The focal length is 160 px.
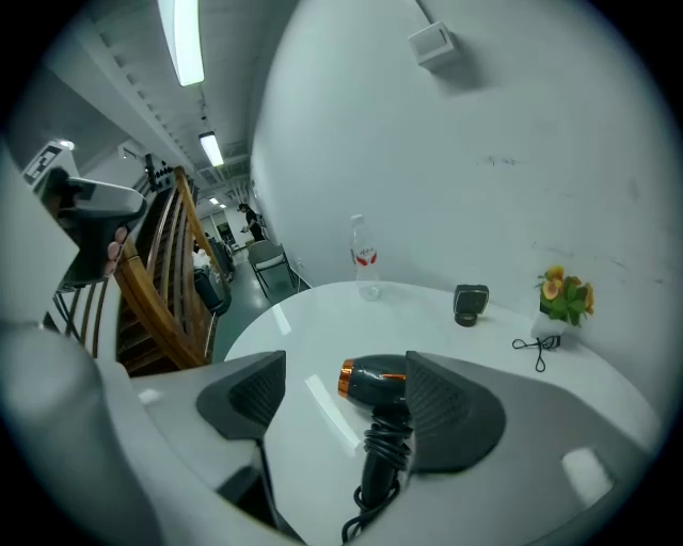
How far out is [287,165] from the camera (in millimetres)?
1026

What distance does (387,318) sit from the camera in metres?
0.383

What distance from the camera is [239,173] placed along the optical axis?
3.065 meters

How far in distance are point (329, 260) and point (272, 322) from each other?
66.2cm

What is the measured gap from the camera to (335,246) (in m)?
0.903

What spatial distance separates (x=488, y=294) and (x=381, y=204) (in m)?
0.397

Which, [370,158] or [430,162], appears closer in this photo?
[430,162]

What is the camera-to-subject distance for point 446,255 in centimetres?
38.1

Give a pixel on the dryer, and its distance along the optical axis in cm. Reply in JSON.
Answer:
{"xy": [376, 381], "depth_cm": 16.8}

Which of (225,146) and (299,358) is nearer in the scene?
(299,358)

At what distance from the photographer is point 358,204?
0.597m

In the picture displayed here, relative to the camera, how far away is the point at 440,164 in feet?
0.966

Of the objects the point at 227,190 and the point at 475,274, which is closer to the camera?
the point at 475,274

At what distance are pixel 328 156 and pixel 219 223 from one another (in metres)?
4.530

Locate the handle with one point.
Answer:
(382, 454)

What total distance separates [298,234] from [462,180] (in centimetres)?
132.8

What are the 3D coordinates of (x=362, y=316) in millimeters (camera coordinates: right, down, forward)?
(54, 116, 411)

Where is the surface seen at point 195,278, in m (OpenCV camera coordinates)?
(-1.891, 0.091, 1.673)

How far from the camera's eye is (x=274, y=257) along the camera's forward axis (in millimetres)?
2072
